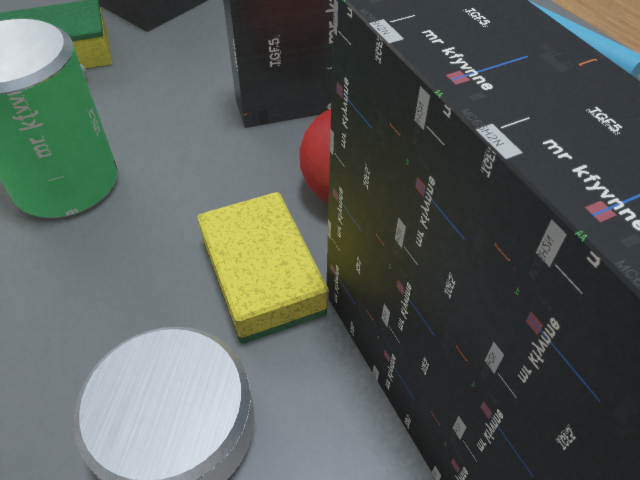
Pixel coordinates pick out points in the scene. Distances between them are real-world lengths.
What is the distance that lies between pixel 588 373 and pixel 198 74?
1.432ft

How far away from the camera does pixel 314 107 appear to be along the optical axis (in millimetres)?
467

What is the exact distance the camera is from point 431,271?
21.7 centimetres

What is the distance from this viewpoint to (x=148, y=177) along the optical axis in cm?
42.8

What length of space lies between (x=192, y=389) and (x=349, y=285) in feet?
0.32

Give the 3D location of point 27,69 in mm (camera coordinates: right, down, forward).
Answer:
(-164, -95, 326)

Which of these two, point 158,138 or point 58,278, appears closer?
point 58,278

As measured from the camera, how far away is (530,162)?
0.505 feet

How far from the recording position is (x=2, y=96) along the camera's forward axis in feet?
1.05

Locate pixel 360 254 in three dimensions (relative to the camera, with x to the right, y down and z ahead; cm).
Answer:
(1.9, 0.7, 28.1)

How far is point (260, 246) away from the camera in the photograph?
352mm

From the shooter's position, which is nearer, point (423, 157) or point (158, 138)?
point (423, 157)

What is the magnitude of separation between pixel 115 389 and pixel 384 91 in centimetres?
19.4

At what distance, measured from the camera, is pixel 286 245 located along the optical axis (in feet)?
1.16

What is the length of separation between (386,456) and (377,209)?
13.7 centimetres

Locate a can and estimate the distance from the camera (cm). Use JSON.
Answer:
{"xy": [165, 409], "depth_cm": 27.9}

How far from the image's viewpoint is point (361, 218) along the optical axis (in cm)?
26.3

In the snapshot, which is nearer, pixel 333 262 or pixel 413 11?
pixel 413 11
